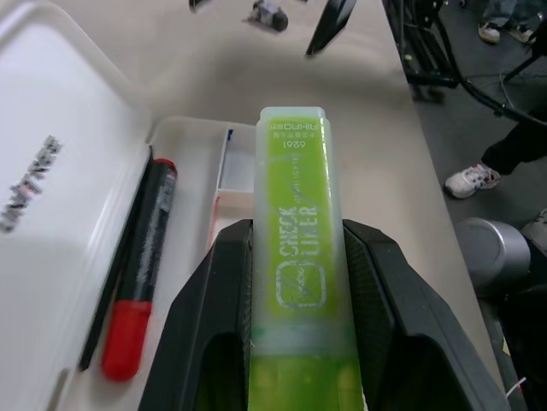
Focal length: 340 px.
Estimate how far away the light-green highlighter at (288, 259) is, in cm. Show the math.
True size: about 2.3 cm
Edges: (254, 259), (345, 259)
Apparent size = 345 - 254 = 91 px
Depth = focal length * true size / apparent size = 340 * 2.3 / 91 = 8.6 cm
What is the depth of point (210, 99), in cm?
26.1
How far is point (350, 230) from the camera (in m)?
0.087
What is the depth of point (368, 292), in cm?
7.0
